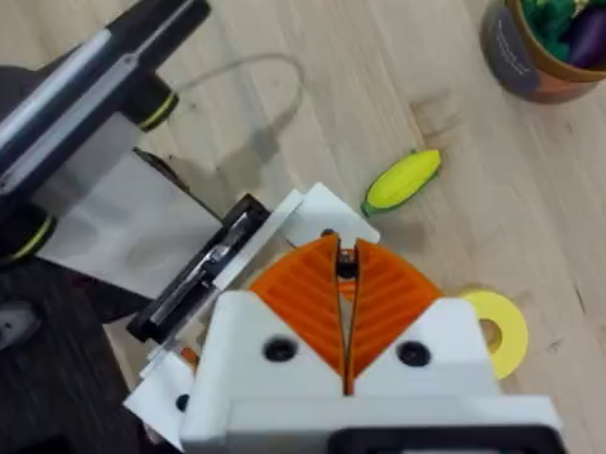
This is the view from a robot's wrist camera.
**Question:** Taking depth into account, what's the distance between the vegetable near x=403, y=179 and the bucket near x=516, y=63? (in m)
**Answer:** 0.14

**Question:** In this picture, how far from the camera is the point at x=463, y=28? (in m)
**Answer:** 0.45

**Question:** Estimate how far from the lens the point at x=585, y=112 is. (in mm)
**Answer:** 449

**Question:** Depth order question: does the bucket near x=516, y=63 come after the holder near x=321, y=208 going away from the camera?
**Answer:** Yes.

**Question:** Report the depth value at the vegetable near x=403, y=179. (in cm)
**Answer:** 42

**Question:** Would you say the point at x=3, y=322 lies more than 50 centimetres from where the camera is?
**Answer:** Yes.

